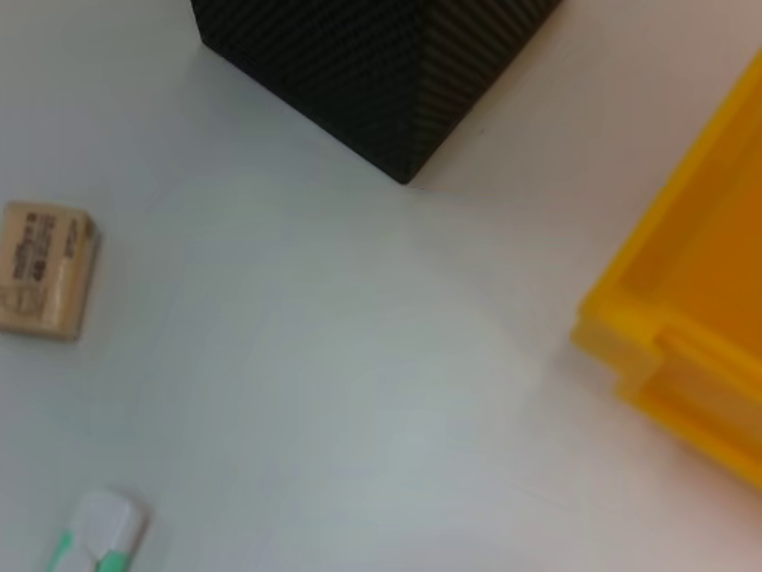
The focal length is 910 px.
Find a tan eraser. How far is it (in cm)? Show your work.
Position in the image: (47, 241)
Edge pixels: (28, 333), (52, 205)
Span in pixels = sqrt((52 - 28)^2 + (333 - 205)^2) = 130 px
Actual span: about 3.3 cm
Depth = focal length * actual span / span in pixels = 910 * 3.3 / 130 = 23.1 cm
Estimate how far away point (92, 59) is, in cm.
25.2
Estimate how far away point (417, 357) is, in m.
0.224
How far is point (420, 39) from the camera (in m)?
0.178
